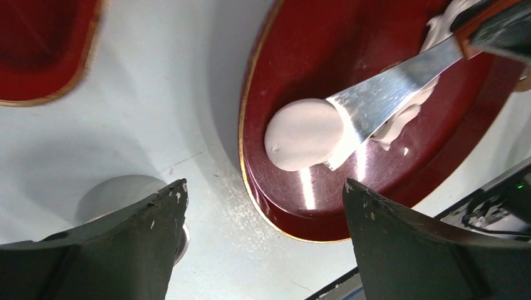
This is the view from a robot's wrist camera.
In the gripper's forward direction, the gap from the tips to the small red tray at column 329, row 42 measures 0.095 m.
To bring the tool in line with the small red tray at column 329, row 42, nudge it right.
